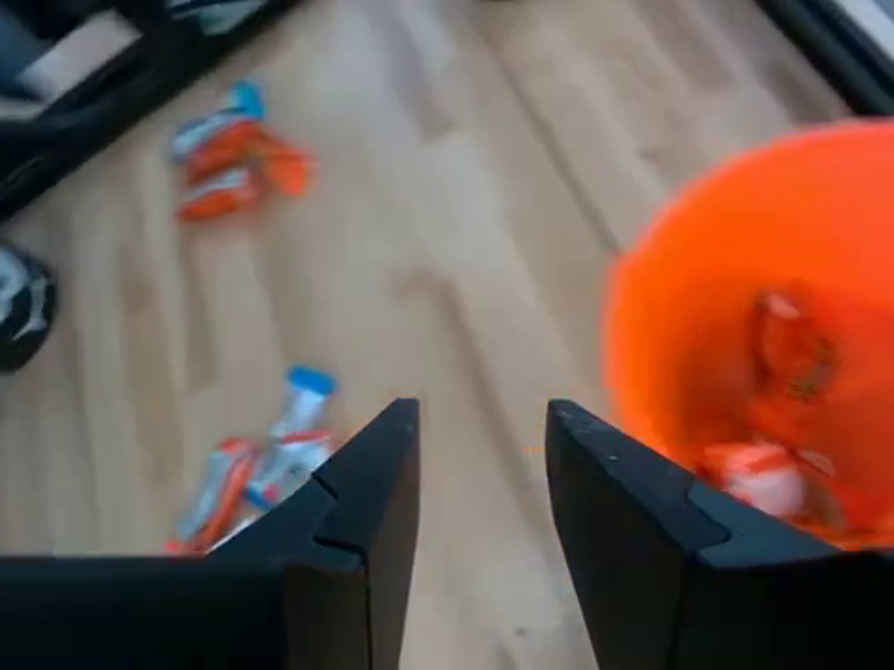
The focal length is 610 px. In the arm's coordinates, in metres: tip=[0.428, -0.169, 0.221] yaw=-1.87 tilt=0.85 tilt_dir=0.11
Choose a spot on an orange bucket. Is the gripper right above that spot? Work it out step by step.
Orange bucket: at (876, 213)
Going straight down, the gripper lands at: (647, 532)
Offset right in the image ≈ 0.103 m
Offset up in the image ≈ 0.101 m
Image right, in the arm's axes = (cos(yaw), sin(yaw)) = (cos(-1.87), sin(-1.87)) = (-0.295, -0.956)
Image up, in the arm's axes = (-sin(yaw), cos(yaw)) = (0.956, -0.295)
Move = offset right × image right + offset up × image up = 0.103 × (-0.295, -0.956) + 0.101 × (0.956, -0.295) = (0.066, -0.128) m
Target = tip + move = (0.428, -0.169) + (0.066, -0.128) = (0.494, -0.297) m
Length of the move = √(0.066² + (-0.128)²) = 0.144 m
Lined up (within 0.02 m)? 0.144 ≥ 0.02, so no
